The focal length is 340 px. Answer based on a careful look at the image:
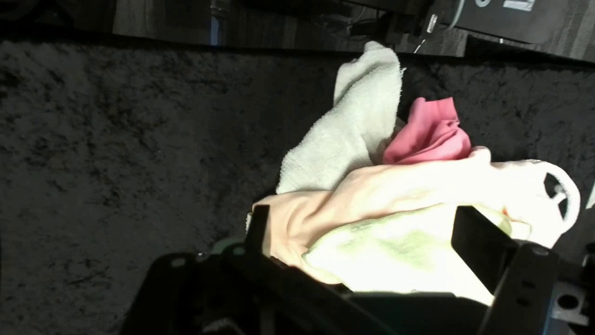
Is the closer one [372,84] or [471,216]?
[471,216]

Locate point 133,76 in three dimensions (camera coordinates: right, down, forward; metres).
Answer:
(-0.179, -0.101, 0.371)

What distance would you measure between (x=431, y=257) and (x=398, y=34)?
0.27 metres

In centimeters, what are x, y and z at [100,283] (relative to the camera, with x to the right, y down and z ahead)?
(-25.9, 15.0, 44.8)

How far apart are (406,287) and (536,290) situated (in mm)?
322

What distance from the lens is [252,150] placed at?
421 millimetres

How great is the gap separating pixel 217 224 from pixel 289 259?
106mm

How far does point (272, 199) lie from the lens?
1.406ft

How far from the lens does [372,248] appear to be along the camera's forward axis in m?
0.38

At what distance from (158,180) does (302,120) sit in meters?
0.19

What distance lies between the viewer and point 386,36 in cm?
44.0

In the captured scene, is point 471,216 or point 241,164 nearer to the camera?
point 471,216

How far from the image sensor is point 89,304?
45.6cm

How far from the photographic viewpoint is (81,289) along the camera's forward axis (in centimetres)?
44.6

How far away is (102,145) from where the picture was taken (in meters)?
0.39

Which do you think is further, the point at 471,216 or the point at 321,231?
the point at 321,231

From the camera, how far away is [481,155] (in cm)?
40.1
